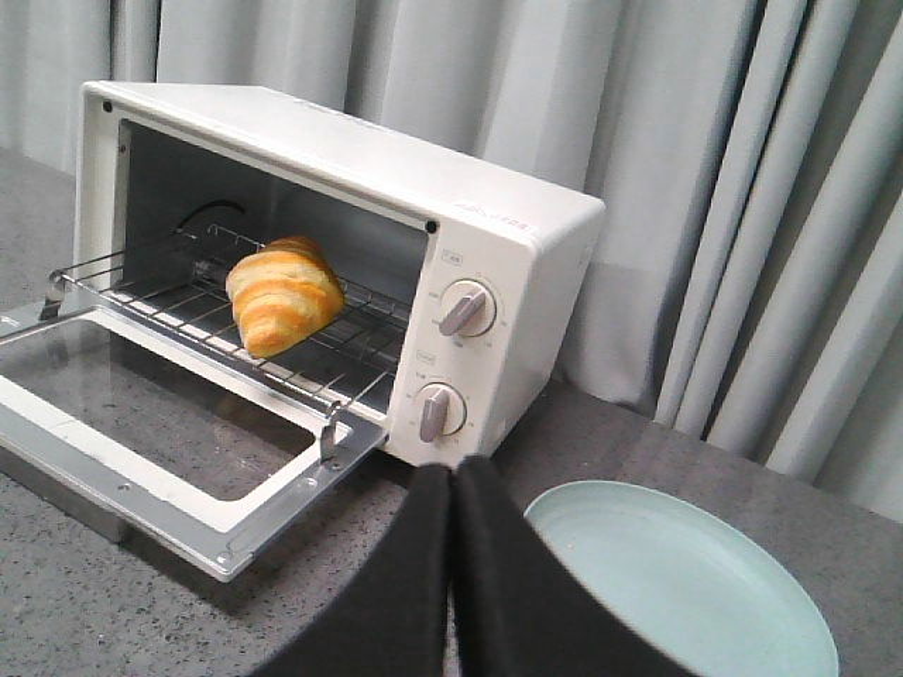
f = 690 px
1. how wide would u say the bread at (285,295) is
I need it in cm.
8.0cm
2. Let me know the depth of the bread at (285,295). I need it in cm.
48.9cm
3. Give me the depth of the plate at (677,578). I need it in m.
0.482m
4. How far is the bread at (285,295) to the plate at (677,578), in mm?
338mm
